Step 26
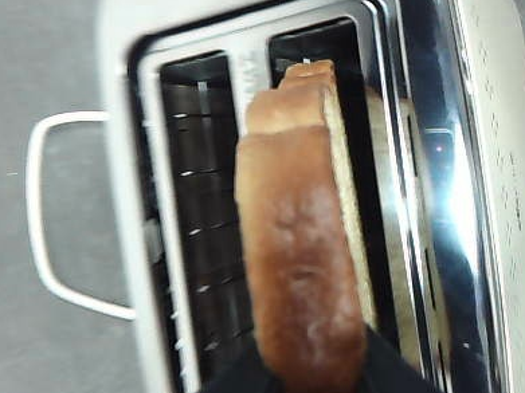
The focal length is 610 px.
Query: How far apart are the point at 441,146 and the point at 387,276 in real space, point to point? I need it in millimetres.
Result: I get 48 mm.
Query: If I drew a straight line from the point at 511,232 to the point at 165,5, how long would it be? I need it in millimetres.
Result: Looks like 160 mm.
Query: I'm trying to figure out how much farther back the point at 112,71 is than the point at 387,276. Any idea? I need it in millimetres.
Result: That's about 54 mm.
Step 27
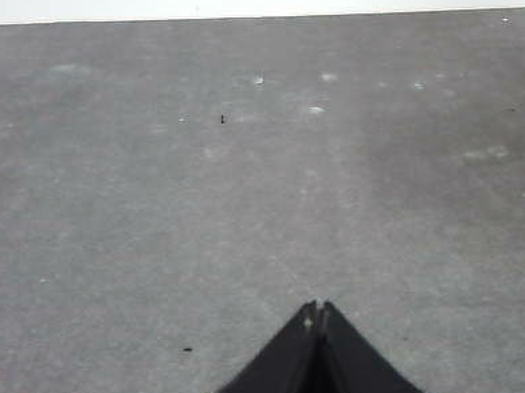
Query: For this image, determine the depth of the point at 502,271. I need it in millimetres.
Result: About 310 mm from the camera.
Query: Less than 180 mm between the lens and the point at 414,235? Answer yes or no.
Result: No
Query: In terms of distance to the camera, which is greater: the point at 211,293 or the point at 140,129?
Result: I'd go with the point at 140,129.
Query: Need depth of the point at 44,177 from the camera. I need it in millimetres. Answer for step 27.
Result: About 422 mm.
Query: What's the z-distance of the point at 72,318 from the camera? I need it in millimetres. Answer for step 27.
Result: That's 303 mm.
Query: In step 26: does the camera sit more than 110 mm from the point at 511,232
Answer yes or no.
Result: Yes
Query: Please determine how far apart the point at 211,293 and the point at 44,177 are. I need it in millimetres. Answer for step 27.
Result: My estimate is 173 mm.
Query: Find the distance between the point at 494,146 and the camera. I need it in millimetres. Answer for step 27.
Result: Looks like 425 mm.
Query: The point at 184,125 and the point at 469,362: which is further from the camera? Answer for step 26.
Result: The point at 184,125, I'd say.
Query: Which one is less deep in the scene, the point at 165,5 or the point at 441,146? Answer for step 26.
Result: The point at 441,146, by the look of it.
